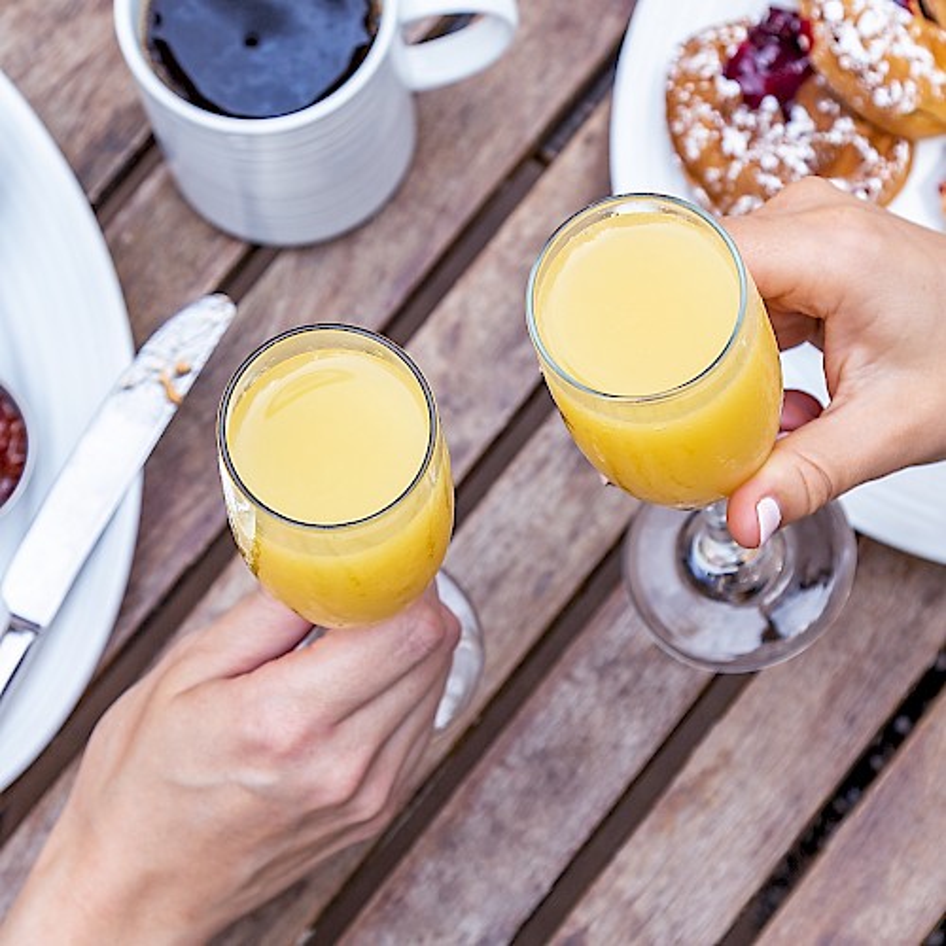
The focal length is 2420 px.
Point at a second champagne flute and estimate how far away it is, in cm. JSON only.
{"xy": [683, 426], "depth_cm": 57.2}
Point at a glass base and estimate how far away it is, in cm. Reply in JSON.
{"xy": [742, 595], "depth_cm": 73.0}
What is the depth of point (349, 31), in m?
0.668
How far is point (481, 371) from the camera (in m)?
0.719
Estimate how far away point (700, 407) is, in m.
0.570
